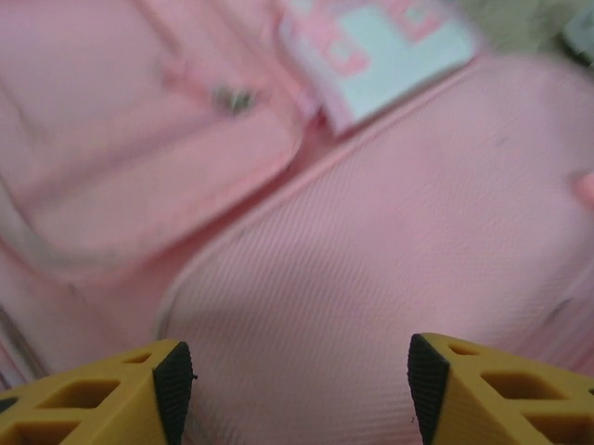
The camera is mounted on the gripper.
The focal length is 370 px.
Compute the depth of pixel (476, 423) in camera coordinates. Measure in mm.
61 mm.

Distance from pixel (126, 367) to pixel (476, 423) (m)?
0.067 m.

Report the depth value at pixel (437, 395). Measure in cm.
7.7 cm.

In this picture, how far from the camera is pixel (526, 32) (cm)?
40.4 cm.

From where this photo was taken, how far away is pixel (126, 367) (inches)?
2.9 in.

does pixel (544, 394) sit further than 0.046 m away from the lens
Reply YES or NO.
YES.

